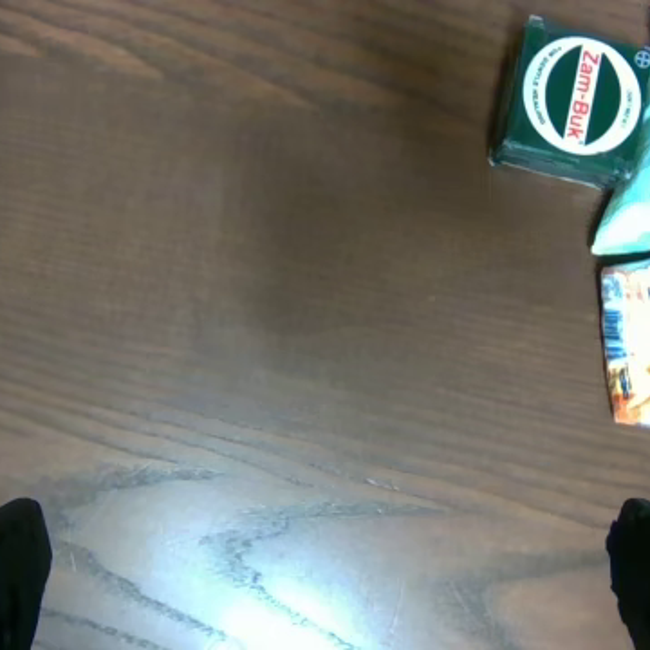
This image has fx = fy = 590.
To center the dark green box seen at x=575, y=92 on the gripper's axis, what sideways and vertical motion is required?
right by 11.5 centimeters, then up by 5.1 centimeters

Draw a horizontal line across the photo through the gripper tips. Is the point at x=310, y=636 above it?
no

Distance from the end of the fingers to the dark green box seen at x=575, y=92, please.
roughly 25.0 centimeters

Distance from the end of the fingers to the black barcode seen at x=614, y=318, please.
roughly 22.7 centimeters

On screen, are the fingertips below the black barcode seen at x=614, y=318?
yes

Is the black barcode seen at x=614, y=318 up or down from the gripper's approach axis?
down

